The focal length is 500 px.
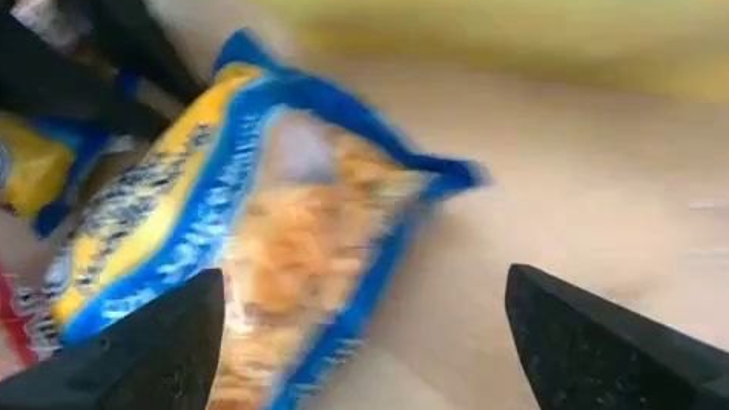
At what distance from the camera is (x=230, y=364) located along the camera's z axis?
0.448 ft

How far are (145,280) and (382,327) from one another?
0.076m

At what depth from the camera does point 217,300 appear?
0.094m

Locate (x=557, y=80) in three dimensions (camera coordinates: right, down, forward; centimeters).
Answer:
(6.1, -3.9, 16.3)

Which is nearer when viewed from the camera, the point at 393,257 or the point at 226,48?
the point at 393,257

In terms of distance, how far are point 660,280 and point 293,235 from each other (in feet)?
0.338

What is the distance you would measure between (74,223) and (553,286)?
0.569 ft

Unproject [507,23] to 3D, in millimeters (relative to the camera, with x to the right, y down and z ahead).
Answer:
(40, -52, 146)

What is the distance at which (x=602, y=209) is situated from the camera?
0.152 m

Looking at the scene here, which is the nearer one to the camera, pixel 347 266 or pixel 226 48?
pixel 347 266

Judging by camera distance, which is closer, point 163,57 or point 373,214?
point 373,214

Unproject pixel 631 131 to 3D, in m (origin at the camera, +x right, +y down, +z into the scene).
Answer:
(0.079, -0.022, 0.155)

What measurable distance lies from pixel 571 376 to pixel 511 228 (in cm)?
7.5

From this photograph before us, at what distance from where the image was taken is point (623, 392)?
2.93 inches

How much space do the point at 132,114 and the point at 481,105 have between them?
0.387ft

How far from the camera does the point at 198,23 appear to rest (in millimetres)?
202

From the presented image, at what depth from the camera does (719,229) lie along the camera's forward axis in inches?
5.70

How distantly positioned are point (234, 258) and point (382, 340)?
0.054m

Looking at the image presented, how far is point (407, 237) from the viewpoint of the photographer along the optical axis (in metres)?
0.156

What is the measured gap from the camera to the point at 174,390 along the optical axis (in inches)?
2.89

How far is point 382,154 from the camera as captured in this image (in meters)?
0.156
